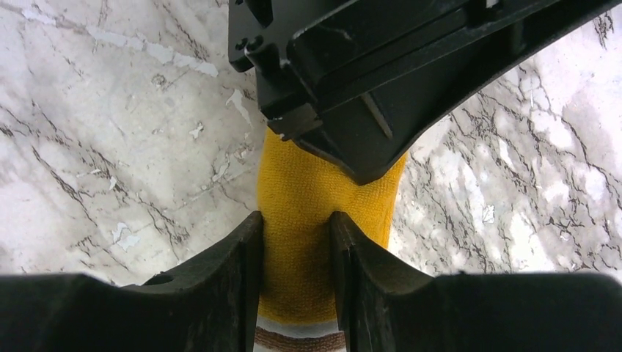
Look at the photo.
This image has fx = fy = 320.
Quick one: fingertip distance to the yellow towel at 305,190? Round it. Something like 0.02 meters.
